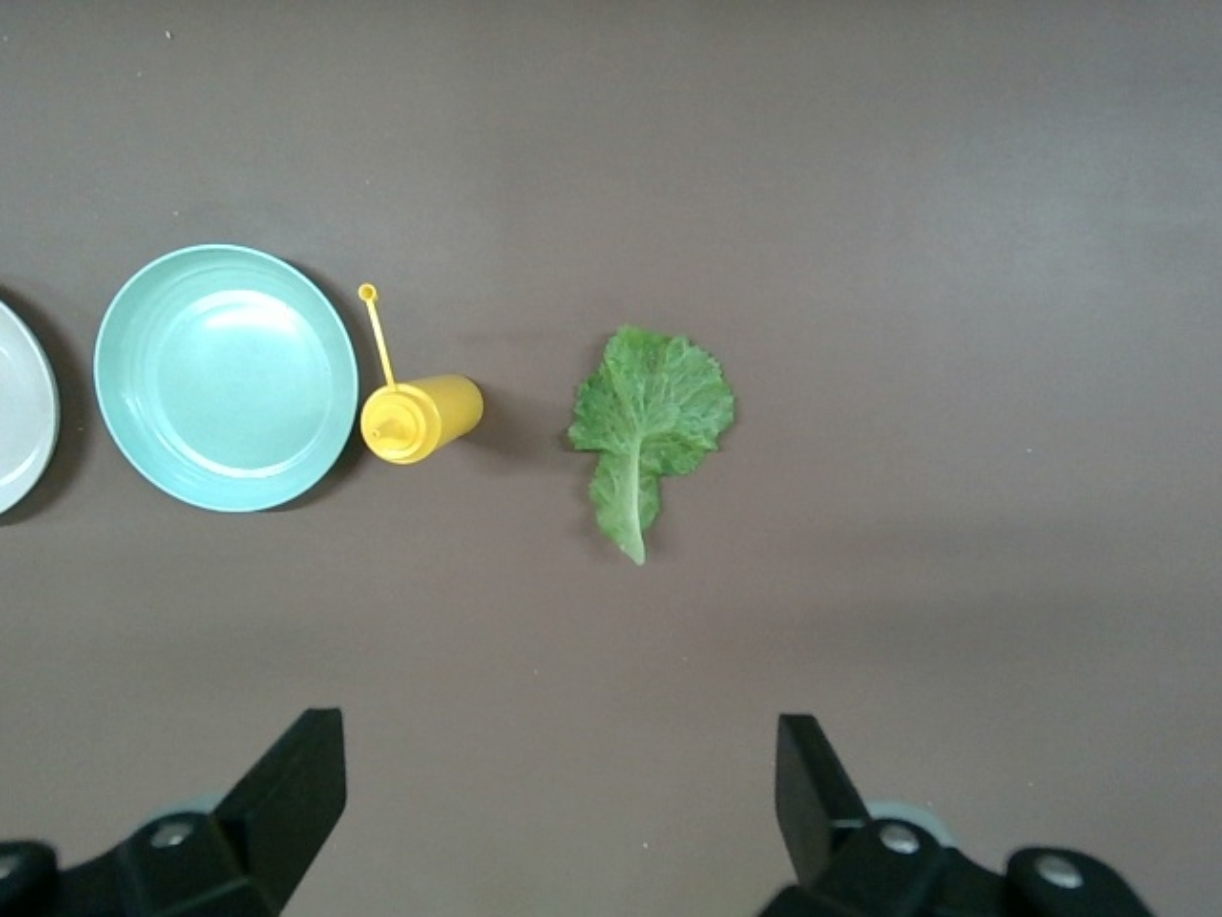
Question: In the camera's view, which way would the yellow squeeze bottle at x=409, y=419 need to slide to line up with the green lettuce leaf: left or right?
A) left
B) right
Answer: B

Question: Along the image's horizontal, which way should someone push the yellow squeeze bottle at x=409, y=419 to move it toward the green lettuce leaf, left or right?
A) left
B) right
Answer: B

